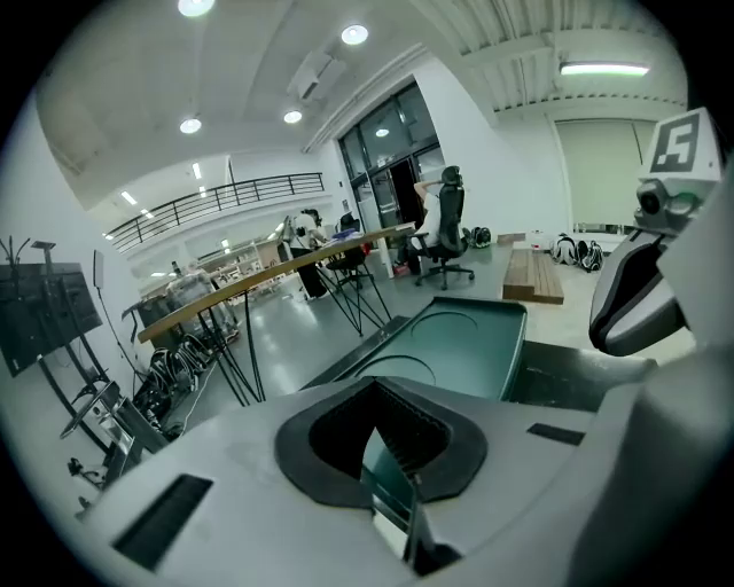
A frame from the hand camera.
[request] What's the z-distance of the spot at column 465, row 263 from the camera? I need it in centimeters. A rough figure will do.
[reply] 255 centimeters
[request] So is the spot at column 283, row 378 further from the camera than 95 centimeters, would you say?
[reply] yes
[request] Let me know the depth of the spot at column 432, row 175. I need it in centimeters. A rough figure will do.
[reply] 378 centimeters
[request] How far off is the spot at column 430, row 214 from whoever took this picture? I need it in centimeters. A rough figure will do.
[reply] 163 centimeters
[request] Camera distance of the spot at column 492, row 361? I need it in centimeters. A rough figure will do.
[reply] 14 centimeters
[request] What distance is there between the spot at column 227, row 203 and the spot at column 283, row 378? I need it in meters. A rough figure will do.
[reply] 5.90 meters
